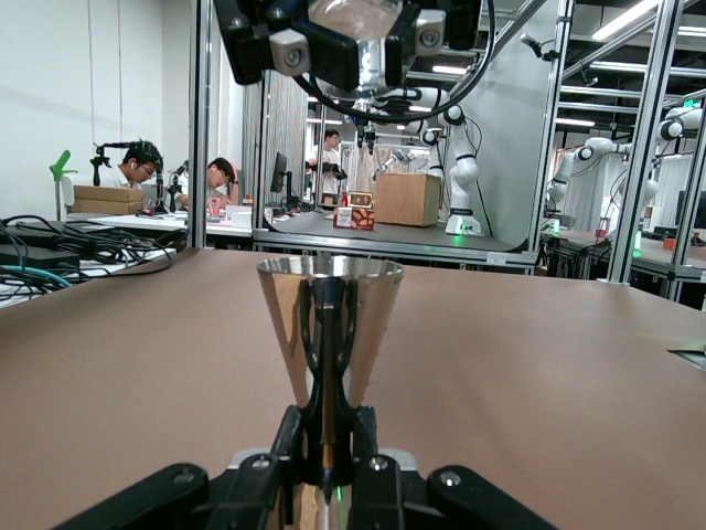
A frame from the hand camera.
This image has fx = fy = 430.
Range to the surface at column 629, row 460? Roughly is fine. Around 33 centimetres
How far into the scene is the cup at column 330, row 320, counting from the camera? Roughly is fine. Around 11 centimetres
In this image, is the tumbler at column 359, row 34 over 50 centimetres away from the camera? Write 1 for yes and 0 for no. 0
